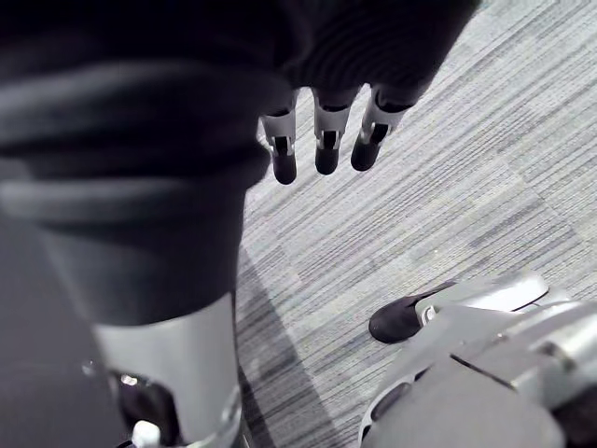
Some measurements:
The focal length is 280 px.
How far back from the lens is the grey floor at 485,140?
Roughly 57.7 centimetres.
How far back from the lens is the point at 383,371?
Roughly 58.0 centimetres.
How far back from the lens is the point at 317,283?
Roughly 66.4 centimetres.
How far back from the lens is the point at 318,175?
Roughly 70.1 centimetres.
